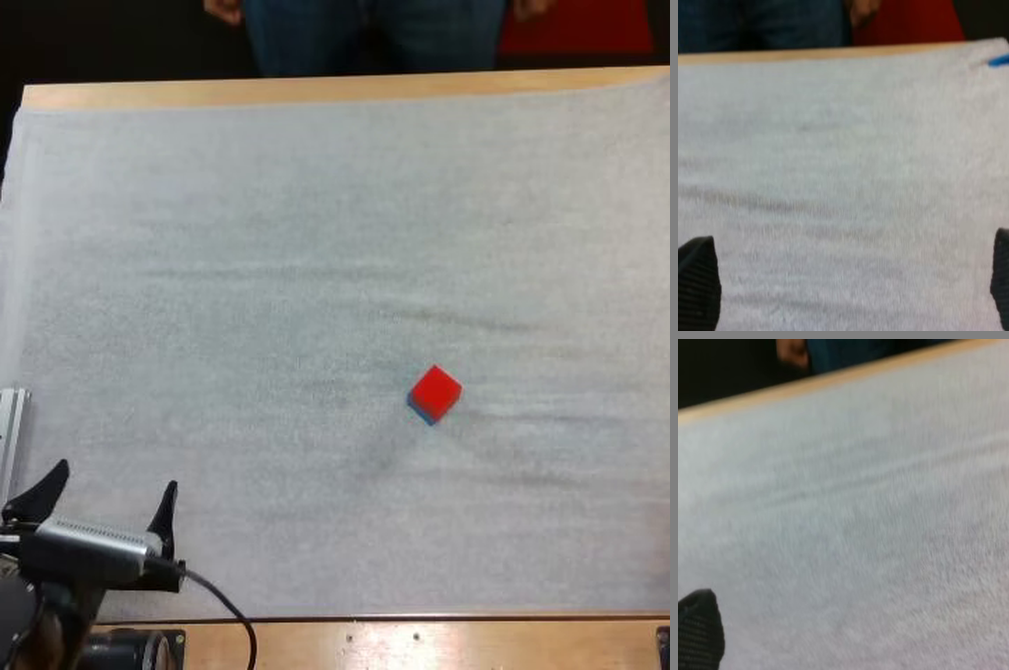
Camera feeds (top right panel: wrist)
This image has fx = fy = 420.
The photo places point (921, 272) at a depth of 38.9 cm.
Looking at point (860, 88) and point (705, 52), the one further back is point (705, 52).
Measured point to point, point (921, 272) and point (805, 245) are 11.6 cm apart.
